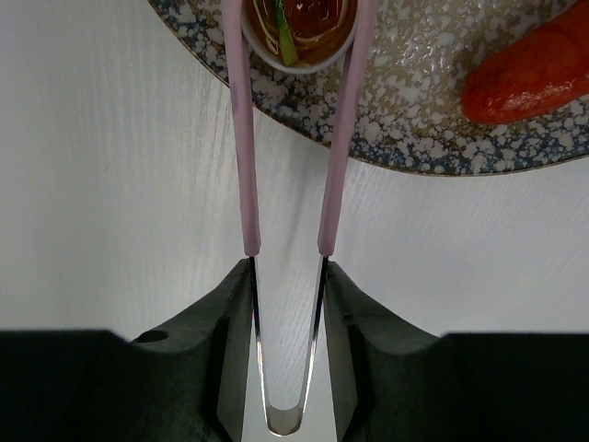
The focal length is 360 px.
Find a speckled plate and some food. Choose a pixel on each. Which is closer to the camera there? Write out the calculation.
Speckled plate: pixel (411, 129), depth ≈ 15.0 cm
Food: pixel (538, 74), depth ≈ 11.8 cm
Compare the depths: 11.8 < 15.0
Closer to the camera: food
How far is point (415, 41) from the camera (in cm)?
13.7
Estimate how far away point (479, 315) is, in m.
0.221
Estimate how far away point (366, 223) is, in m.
0.191
